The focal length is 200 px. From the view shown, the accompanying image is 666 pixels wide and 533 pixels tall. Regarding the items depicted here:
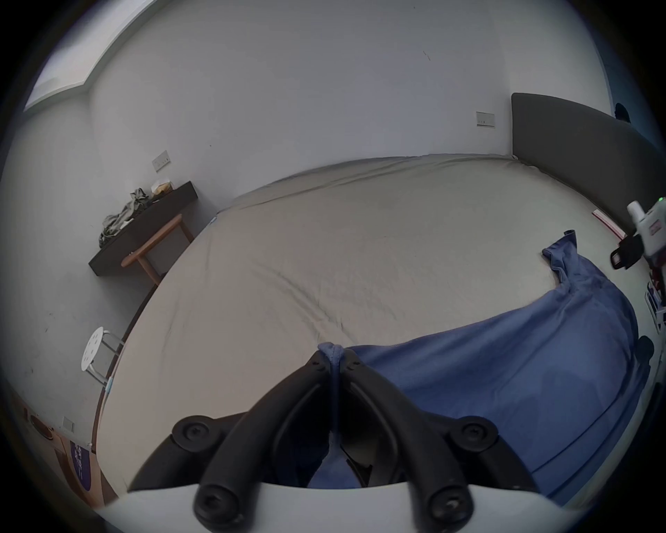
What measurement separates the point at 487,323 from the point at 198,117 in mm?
1518

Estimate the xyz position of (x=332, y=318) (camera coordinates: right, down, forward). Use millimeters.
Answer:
(-2, 79, 299)

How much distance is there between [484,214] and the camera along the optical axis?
0.419m

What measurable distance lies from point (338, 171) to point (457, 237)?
73.8 centimetres

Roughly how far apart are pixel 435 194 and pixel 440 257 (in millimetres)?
324

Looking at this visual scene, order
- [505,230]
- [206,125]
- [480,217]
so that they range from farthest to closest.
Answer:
1. [206,125]
2. [480,217]
3. [505,230]

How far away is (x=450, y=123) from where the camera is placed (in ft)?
2.788

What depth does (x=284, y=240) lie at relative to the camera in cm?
52.0

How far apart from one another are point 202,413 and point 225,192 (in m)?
1.279

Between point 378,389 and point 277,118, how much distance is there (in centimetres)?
121.9

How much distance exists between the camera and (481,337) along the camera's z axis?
0.610 feet

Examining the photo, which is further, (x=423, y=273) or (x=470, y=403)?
(x=423, y=273)

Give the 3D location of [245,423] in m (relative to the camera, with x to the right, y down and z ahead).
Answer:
(-0.029, 0.051, 0.047)

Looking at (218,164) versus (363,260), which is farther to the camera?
(218,164)

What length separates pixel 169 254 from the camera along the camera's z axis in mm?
1393

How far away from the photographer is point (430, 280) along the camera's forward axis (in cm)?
30.9

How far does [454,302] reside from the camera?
26.6 centimetres

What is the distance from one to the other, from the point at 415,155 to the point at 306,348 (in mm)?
1209

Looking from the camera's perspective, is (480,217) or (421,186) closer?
(480,217)

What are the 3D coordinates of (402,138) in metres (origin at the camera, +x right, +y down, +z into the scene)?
(0.403, -0.748, 0.944)

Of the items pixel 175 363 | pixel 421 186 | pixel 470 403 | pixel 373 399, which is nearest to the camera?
pixel 373 399

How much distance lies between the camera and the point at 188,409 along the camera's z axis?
0.204 meters

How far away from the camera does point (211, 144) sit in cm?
90.2
